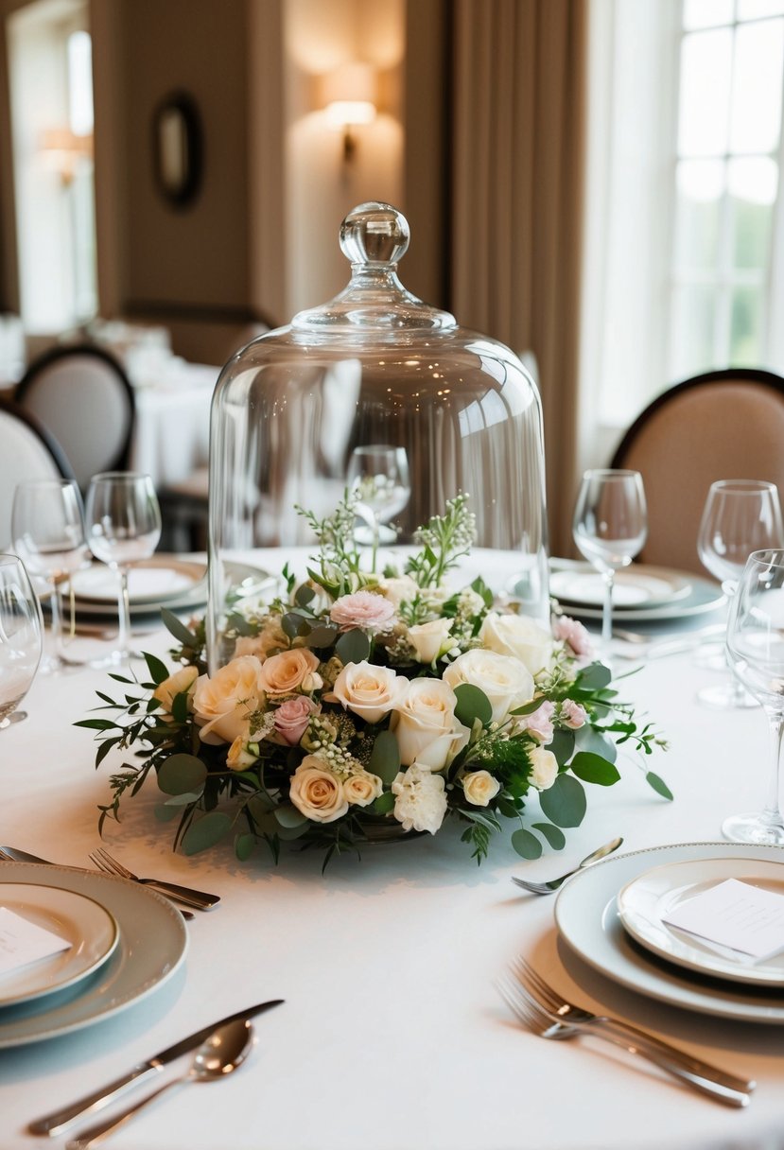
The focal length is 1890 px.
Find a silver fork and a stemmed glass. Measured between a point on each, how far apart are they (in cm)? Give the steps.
Silver fork: pixel (634, 1048), depth ≈ 116.7 cm
Stemmed glass: pixel (731, 548), depth ≈ 180.6 cm
Difference across the image ≈ 36.3 cm
Depth difference = 180.6 − 116.7 = 63.9 cm
Distance = √(difference across the image² + depth difference²) = √(36.3² + 63.9²) = 73.5 cm
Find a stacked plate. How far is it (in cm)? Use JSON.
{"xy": [633, 591], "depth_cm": 201.6}
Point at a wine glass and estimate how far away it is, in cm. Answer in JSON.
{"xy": [122, 533], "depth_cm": 180.1}
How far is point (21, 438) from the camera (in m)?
2.430
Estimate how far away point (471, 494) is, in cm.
159.2
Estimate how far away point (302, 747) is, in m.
1.360
